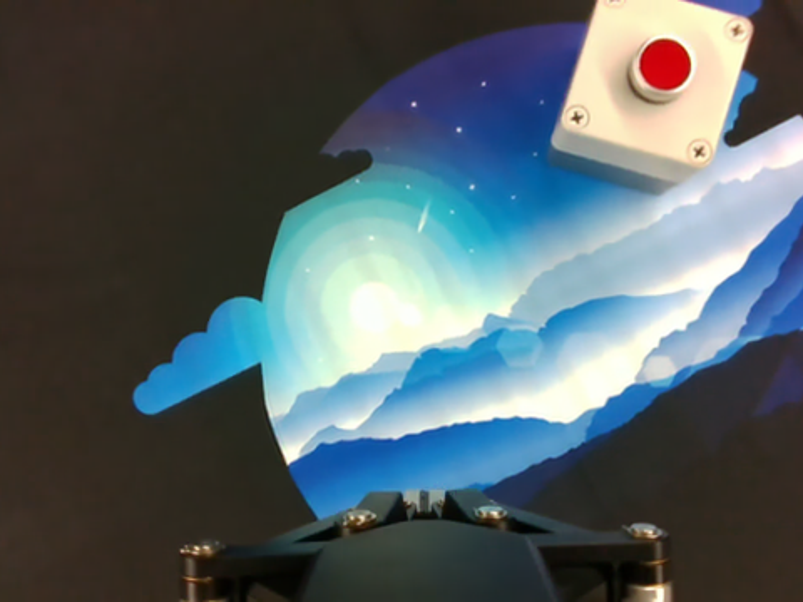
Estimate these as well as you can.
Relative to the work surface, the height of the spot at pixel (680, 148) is three inches.
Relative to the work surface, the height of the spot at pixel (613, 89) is three inches.
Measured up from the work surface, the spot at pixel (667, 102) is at three inches.
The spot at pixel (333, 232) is zero inches above the work surface.
